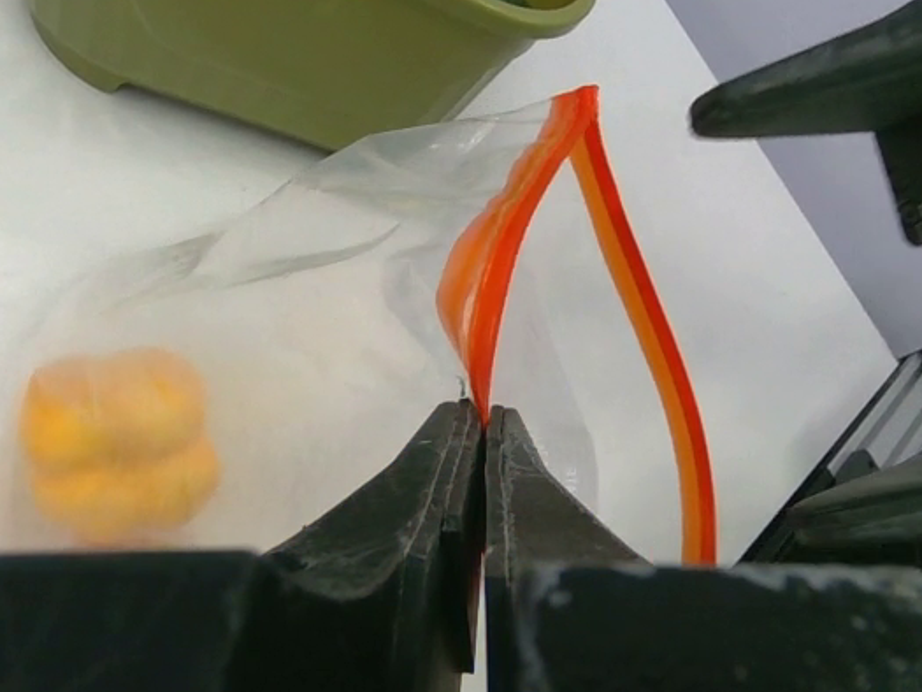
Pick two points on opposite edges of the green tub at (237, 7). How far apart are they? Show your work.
Actual span: about 26.4 cm
Opposite edges: (37, 26), (571, 26)
Span in the image = 571 - 37 = 534 px
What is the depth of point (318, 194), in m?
0.443
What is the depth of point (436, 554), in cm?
8.4
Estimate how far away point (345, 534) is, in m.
0.084
